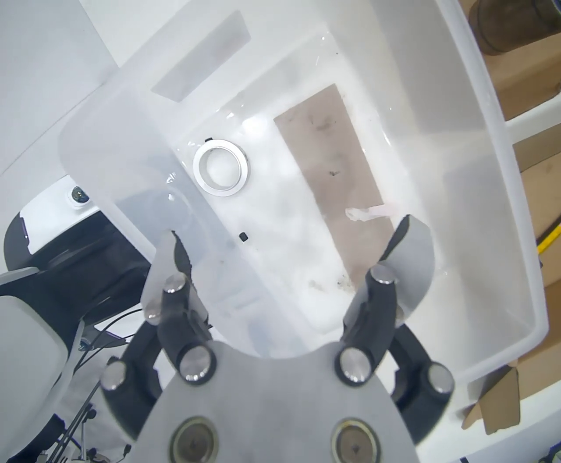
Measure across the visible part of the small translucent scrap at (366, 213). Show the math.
Physical size ≈ 4.9 cm
Edges: (346, 216), (396, 209)
Size in pixels = sqrt((396 - 346)^2 + (216 - 209)^2) = 50 px
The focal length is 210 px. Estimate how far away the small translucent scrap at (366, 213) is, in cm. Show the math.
Depth = focal length * physical size / size in pixels = 210 * 4.9 / 50 = 20.6 cm
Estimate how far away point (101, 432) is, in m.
1.387
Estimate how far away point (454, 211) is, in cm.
20.6
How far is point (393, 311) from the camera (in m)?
0.073
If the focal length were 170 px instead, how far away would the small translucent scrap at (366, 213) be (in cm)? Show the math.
Depth = focal length * physical size / size in pixels = 170 * 4.9 / 50 = 16.7 cm
